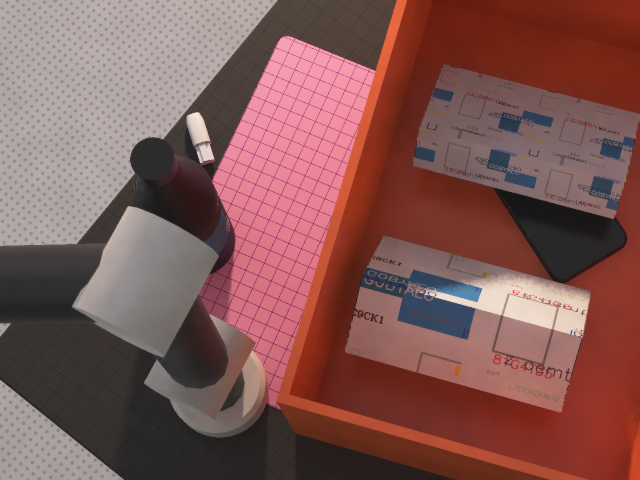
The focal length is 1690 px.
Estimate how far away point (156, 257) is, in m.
0.90
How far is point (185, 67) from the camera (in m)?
2.37
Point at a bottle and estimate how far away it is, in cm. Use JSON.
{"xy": [181, 195], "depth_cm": 118.8}
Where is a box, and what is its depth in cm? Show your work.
Position in the image: (469, 323)
Edge pixels: (358, 292), (578, 352)
Size in pixels = sqrt((578 - 358)^2 + (352 - 292)^2) = 228 px
Actual size ≈ 16.5 cm
Distance = focal length * actual size / size in pixels = 1690 * 16.5 / 228 = 122.3 cm
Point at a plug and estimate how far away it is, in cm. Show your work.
Position in the image: (200, 138)
Edge pixels: (192, 114), (207, 162)
Size in pixels = sqrt((207 - 192)^2 + (162 - 114)^2) = 50 px
Actual size ≈ 4.2 cm
Distance = focal length * actual size / size in pixels = 1690 * 4.2 / 50 = 142.0 cm
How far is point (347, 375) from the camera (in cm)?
132.6
